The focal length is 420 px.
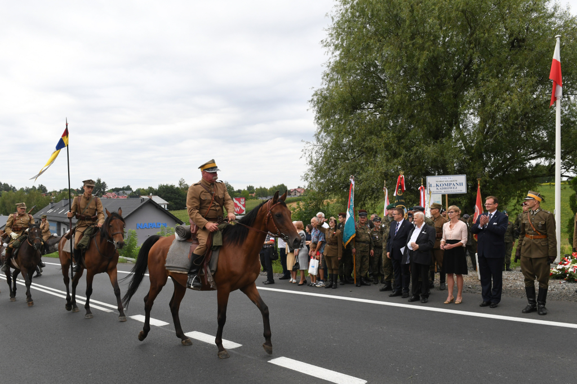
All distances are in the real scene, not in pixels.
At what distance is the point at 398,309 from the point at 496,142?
13931 mm

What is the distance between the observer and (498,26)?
1869 centimetres

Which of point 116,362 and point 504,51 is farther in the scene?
point 504,51

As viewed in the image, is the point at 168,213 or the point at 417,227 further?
the point at 168,213

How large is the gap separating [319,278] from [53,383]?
332 inches

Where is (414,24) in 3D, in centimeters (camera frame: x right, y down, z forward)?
(585, -777, 1959)

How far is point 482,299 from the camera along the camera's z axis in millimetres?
8734

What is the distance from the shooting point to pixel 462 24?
19312 mm

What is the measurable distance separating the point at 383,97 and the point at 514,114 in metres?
6.50

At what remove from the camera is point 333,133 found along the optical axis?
871 inches

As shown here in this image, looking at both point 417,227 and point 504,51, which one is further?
point 504,51

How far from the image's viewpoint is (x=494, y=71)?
18.6 m

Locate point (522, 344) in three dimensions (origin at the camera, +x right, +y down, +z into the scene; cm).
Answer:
(316, 206, 569)

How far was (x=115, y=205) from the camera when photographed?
60875mm

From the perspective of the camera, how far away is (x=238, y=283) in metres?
5.75

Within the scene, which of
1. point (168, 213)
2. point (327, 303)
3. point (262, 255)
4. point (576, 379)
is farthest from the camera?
point (168, 213)

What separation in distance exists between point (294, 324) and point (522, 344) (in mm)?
3408

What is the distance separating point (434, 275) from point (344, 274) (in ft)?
8.00

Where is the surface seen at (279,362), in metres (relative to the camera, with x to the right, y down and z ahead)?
(-0.12, 2.13, 5.29)

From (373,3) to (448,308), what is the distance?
55.6 feet

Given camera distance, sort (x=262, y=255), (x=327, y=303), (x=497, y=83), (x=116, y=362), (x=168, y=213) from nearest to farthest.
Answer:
1. (x=116, y=362)
2. (x=327, y=303)
3. (x=262, y=255)
4. (x=497, y=83)
5. (x=168, y=213)

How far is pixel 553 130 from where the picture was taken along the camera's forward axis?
19.2 meters

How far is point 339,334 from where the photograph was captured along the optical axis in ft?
21.3
